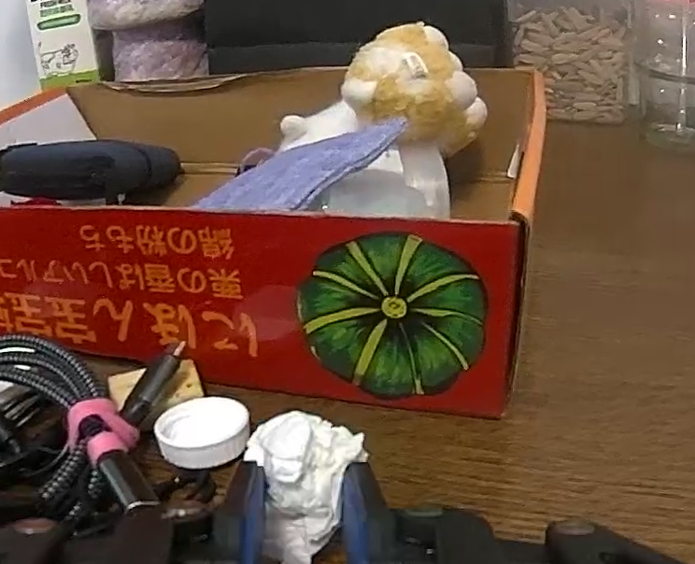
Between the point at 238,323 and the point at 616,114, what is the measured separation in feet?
1.394

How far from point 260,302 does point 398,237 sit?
0.053 m

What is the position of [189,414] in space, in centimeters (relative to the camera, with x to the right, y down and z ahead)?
(-5.1, 4.3, 21.8)

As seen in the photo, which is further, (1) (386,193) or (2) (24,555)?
(1) (386,193)

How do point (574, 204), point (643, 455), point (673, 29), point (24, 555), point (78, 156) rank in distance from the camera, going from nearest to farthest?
point (24, 555), point (643, 455), point (78, 156), point (574, 204), point (673, 29)

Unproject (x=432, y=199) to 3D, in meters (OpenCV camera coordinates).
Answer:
(0.036, -0.035, 0.296)

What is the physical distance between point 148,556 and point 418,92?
0.872 ft

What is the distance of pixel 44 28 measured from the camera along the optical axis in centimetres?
65.6

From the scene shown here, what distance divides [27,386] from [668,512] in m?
0.205

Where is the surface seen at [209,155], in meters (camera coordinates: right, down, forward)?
(-0.093, -0.087, 0.465)

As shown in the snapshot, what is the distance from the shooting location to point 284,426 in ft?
0.491

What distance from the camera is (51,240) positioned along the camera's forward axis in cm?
23.5

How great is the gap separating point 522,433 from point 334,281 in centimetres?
7.9

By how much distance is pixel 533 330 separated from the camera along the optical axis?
27.4 centimetres

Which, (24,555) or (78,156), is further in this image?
(78,156)

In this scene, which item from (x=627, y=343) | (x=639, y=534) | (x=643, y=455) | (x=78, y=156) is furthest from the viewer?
(x=78, y=156)

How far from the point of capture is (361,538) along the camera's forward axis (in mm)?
104

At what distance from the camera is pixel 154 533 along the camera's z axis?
8.5cm

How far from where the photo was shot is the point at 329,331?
22.3 centimetres

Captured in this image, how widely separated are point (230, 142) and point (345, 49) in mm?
172

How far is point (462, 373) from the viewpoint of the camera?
0.218 meters

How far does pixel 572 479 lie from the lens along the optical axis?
199mm

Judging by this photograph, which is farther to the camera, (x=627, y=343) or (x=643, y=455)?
(x=627, y=343)
